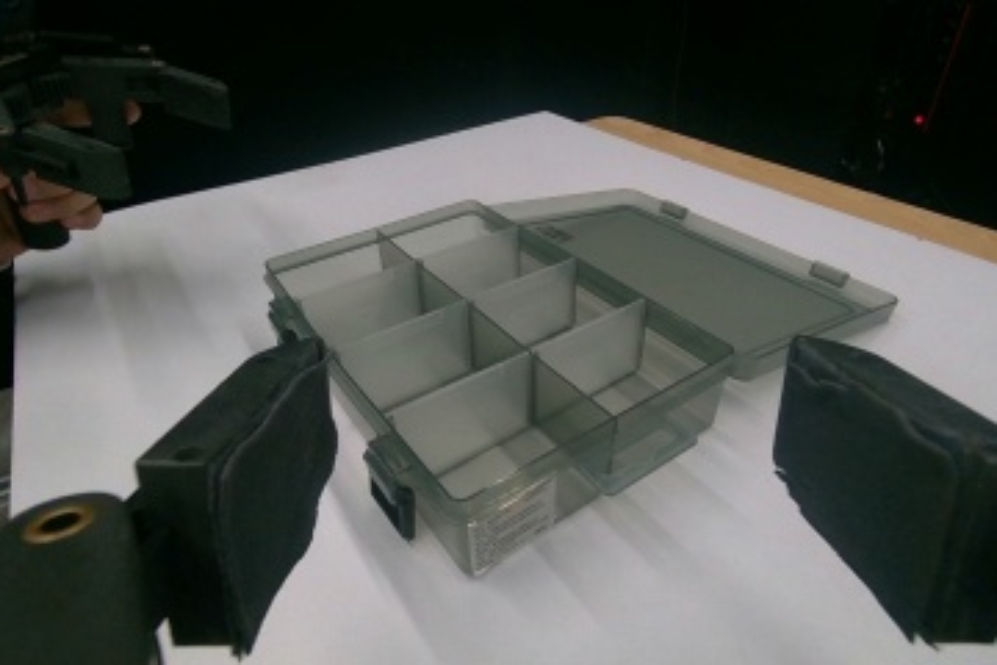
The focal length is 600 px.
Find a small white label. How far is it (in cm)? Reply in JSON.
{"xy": [508, 530], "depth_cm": 20.1}
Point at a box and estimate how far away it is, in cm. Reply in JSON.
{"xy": [538, 325], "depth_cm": 30.6}
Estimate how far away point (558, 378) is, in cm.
22.7
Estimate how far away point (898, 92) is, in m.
1.559
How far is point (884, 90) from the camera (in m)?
1.536
